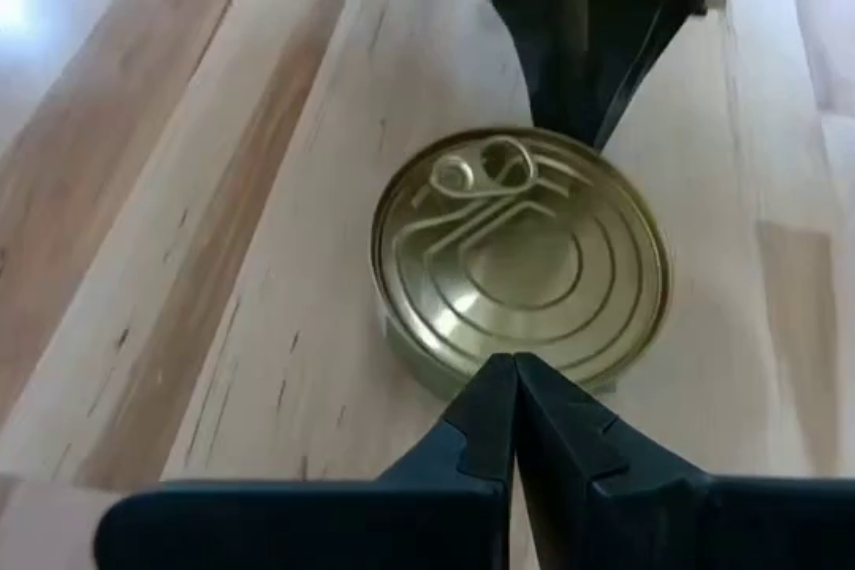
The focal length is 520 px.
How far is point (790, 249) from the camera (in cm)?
19.8
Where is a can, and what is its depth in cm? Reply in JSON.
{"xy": [521, 263], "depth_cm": 14.7}
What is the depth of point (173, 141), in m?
0.182
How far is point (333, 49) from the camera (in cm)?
21.1
